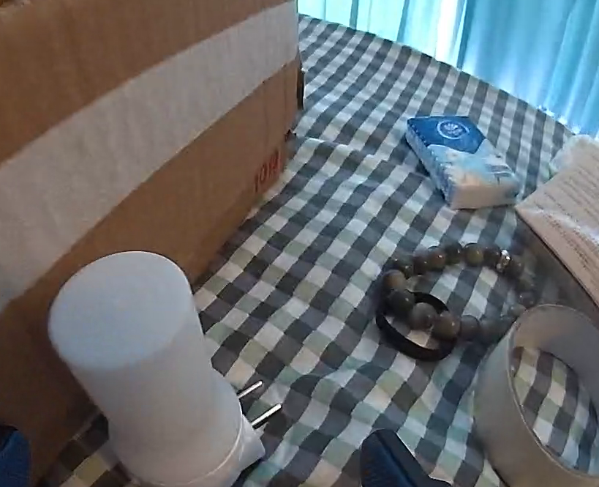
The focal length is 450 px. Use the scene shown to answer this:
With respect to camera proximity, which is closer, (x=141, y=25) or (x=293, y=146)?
(x=141, y=25)

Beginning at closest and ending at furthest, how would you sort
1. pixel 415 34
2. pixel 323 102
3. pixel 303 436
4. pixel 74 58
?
pixel 74 58
pixel 303 436
pixel 323 102
pixel 415 34

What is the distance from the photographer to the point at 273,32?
0.17m

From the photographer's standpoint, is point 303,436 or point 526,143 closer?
point 303,436

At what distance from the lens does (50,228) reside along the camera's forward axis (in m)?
0.09

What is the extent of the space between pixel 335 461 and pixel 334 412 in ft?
0.06

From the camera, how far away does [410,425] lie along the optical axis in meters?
0.16

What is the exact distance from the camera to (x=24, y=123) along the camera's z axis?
0.07m

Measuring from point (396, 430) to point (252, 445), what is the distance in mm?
57

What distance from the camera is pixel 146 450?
0.10 meters

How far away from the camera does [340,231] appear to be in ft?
0.76

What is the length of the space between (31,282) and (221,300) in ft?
0.39

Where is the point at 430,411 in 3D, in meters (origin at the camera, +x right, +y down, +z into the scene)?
(0.056, 0.066, 0.171)

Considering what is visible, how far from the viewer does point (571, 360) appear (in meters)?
0.19

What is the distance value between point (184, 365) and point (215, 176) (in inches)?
3.56

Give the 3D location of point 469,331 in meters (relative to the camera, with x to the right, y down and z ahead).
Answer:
(0.077, 0.036, 0.189)

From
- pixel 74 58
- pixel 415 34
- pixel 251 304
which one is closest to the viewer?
pixel 74 58

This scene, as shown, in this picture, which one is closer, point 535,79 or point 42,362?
point 42,362

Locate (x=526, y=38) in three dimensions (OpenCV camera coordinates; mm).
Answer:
(999, -872, 1593)

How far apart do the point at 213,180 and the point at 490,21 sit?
6.443ft

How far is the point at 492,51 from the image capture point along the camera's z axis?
1.72 m

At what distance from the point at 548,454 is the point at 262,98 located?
17.5cm

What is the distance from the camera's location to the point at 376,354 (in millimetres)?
183
